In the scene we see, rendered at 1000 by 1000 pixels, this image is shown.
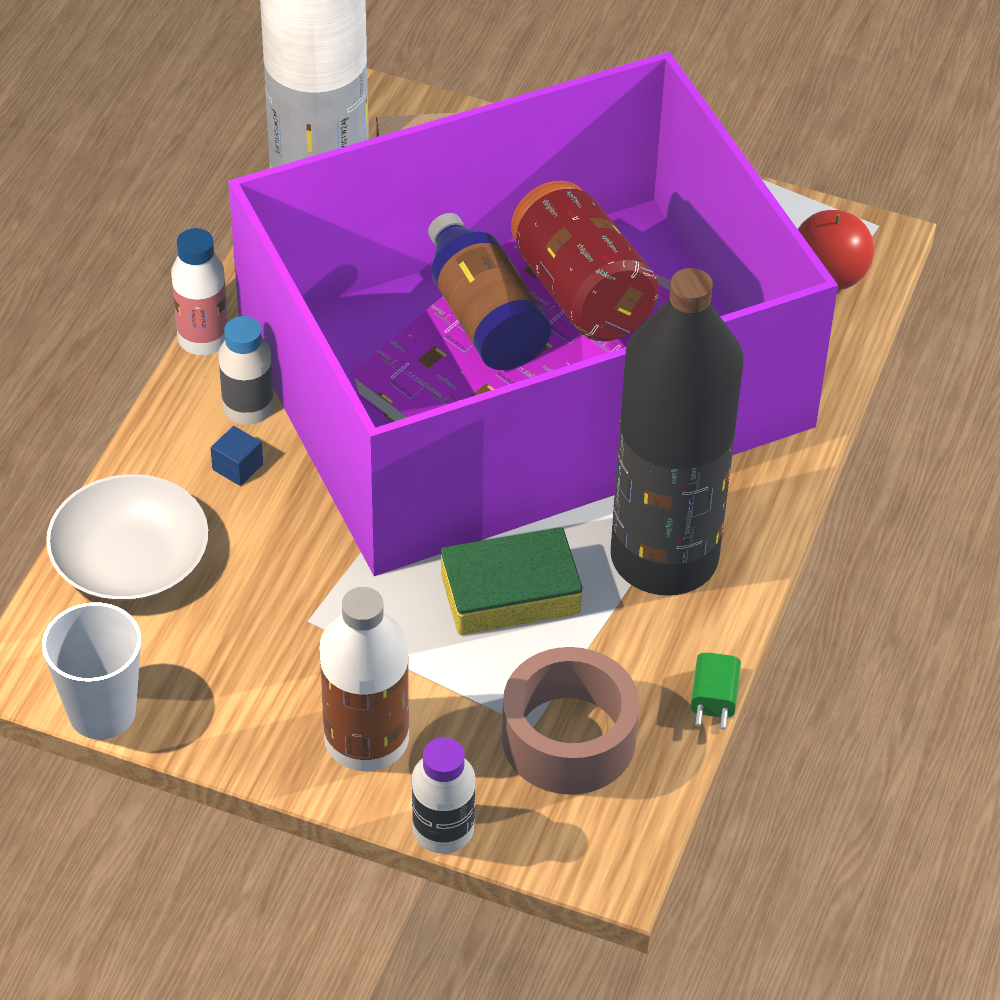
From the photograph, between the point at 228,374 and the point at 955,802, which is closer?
the point at 228,374

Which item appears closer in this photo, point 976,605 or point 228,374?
point 228,374

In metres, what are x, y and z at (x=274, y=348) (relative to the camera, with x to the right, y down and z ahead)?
(-0.186, -0.125, 2.372)

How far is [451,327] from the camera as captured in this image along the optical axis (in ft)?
7.898

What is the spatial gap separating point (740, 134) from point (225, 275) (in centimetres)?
164.3

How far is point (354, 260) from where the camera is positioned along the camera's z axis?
246.2cm

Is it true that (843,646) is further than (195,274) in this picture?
Yes

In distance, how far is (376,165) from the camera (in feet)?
7.837

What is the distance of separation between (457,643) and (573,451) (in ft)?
0.589

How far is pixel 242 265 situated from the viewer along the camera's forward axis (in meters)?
2.387

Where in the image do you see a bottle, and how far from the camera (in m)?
[364,684], 2.092 m

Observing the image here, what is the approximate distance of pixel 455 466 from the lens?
223.6 centimetres

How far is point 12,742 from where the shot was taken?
3.335 m

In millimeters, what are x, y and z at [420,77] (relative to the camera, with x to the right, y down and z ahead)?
(-113, -598, 4076)

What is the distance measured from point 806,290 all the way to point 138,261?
5.672 feet

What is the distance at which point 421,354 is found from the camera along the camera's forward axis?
7.857ft

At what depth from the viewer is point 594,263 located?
230.1cm

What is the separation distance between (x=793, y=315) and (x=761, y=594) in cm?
22.3
